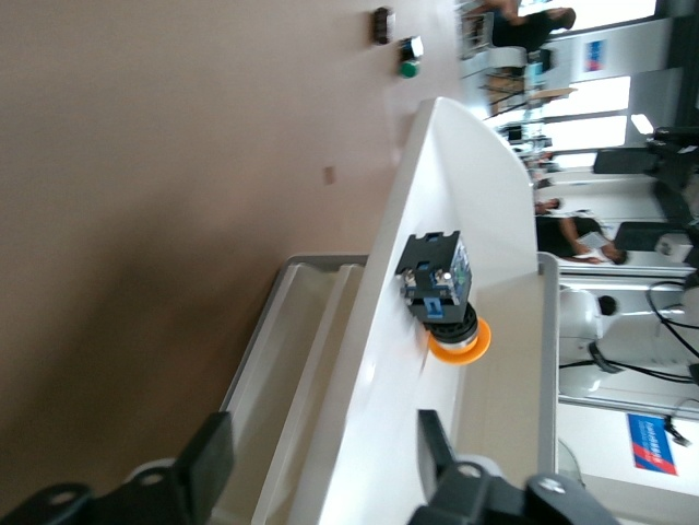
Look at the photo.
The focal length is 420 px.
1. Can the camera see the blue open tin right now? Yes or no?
no
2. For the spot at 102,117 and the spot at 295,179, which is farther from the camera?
the spot at 295,179
